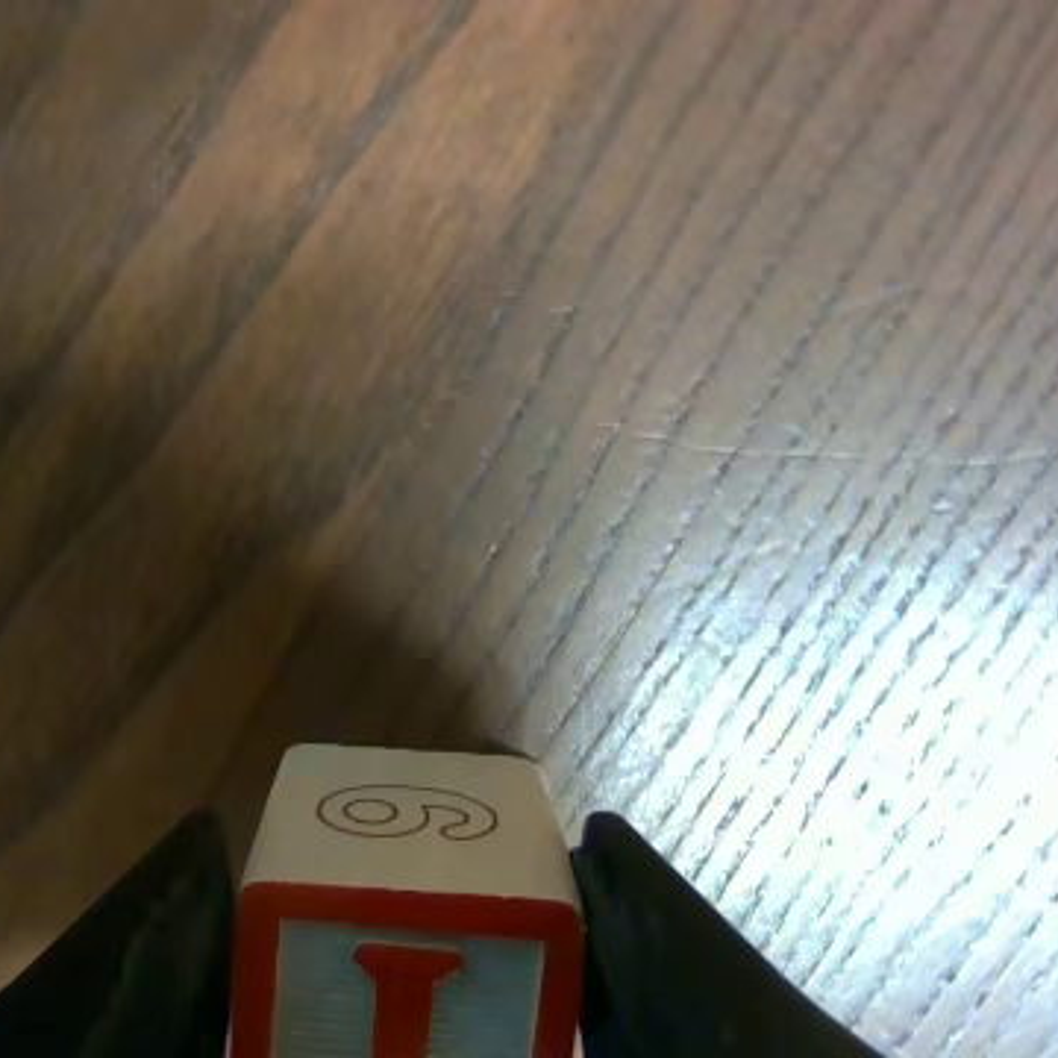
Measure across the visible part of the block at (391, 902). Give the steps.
Actual size ≈ 2.8 cm
Edge pixels: (239, 902), (577, 902)
Size in pixels = 577 - 239 = 338 px
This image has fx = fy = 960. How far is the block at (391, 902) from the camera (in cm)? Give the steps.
Depth = focal length · actual size / size in pixels = 960 · 2.8 / 338 = 8.0 cm
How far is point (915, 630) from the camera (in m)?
0.107
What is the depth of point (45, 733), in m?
0.111
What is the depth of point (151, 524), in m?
0.107
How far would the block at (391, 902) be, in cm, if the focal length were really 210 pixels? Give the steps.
Depth = focal length · actual size / size in pixels = 210 · 2.8 / 338 = 1.7 cm
